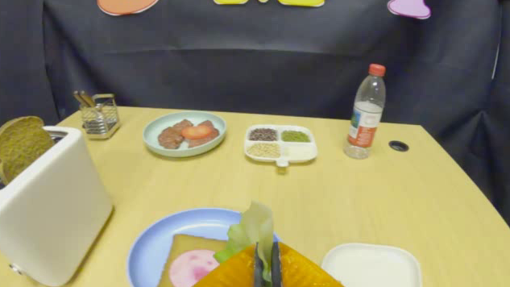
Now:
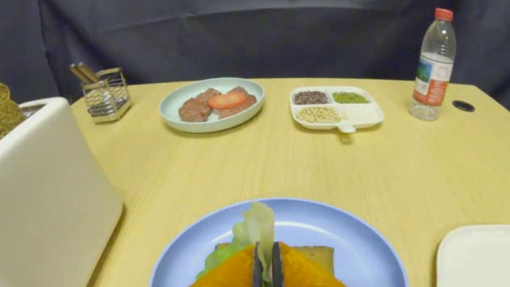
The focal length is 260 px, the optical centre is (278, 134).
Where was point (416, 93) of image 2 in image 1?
[349, 136]
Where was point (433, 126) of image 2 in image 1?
[360, 163]
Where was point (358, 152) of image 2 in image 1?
[289, 182]
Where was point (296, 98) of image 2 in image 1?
[250, 134]
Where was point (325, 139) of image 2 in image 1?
[266, 169]
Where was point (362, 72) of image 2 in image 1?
[317, 110]
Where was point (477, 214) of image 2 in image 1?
[373, 237]
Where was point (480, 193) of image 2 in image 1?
[383, 221]
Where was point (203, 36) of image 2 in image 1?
[184, 69]
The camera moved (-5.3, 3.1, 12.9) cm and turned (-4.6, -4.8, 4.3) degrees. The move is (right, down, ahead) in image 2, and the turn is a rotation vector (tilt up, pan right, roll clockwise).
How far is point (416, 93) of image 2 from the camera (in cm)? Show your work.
Match in image 1: (349, 136)
Lens distortion: too large to triangulate
Estimated depth ≈ 44.1 cm
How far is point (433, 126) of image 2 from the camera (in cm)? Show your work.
Match in image 1: (360, 163)
Lens distortion: too large to triangulate
Estimated depth ≈ 42.9 cm
